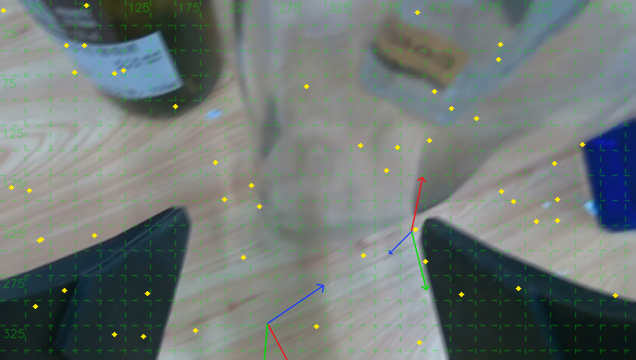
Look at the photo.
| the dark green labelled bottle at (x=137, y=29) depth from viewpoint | 5.7 inches |
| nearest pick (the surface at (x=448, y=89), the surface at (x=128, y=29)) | the surface at (x=128, y=29) |
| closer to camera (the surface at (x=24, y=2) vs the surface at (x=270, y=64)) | the surface at (x=24, y=2) |
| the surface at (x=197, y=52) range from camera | 7.3 inches |
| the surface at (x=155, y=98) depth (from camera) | 7.7 inches |
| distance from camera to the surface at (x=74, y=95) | 8.9 inches |
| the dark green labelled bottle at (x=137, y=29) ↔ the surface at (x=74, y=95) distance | 4.3 inches |
